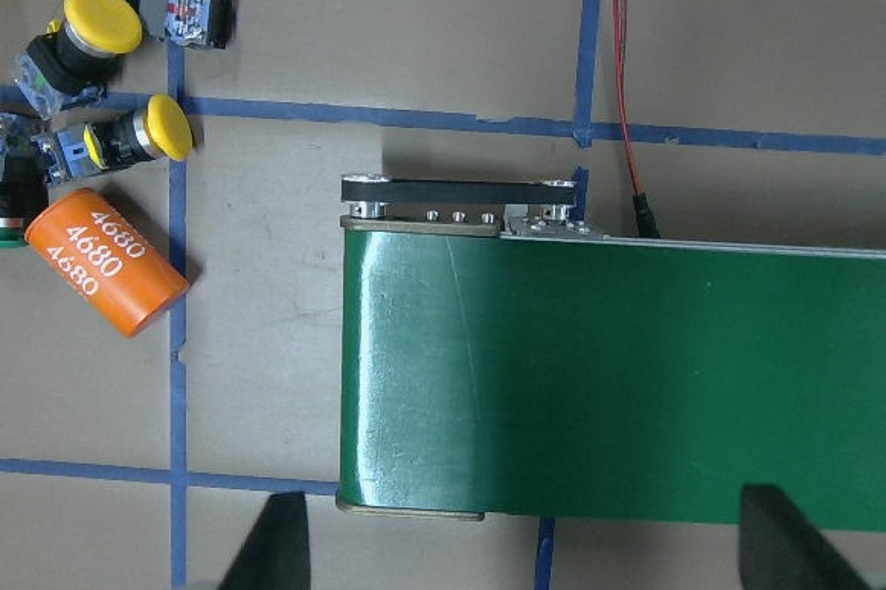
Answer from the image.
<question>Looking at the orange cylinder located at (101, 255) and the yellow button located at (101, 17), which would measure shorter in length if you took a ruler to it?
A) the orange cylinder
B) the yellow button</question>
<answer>B)</answer>
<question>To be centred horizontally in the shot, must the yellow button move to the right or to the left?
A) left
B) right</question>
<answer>B)</answer>
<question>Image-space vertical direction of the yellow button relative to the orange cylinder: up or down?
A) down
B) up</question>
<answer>B)</answer>
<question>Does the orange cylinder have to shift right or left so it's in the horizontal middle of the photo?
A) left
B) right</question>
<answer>B)</answer>
